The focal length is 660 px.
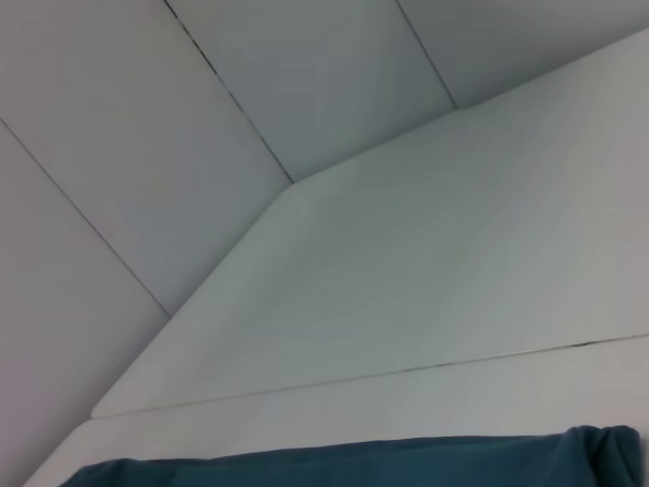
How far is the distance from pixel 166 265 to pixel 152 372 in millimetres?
218

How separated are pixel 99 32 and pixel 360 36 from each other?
1.329 feet

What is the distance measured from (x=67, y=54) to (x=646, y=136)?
0.799 metres

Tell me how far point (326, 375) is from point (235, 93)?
74.8cm

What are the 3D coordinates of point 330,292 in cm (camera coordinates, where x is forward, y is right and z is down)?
(75.3, 0.7, 5.6)

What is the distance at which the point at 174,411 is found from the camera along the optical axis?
2.426ft

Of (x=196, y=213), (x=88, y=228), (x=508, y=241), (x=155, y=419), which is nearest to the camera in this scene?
(x=508, y=241)

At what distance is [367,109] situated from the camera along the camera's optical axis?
110.7cm

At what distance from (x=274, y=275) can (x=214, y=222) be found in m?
0.267

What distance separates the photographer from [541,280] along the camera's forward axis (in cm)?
52.0

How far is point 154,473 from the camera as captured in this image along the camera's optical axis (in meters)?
0.575

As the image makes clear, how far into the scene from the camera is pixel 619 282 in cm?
46.1

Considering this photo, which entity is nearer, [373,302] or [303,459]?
[303,459]

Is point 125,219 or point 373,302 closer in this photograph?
point 373,302

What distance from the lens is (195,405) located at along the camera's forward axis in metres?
0.721

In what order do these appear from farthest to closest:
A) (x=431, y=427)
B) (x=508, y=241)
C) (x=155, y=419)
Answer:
(x=155, y=419)
(x=508, y=241)
(x=431, y=427)

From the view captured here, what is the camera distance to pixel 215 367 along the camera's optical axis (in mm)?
771

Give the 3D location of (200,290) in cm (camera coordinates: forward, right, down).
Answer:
(108.9, -20.4, 7.7)

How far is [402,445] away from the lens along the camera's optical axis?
1.485 ft

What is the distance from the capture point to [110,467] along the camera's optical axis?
1.915ft

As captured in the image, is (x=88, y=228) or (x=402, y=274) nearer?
(x=402, y=274)

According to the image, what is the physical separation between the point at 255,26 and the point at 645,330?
34.02 inches

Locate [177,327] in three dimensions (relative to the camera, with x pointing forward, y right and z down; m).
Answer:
(0.993, -0.221, 0.126)
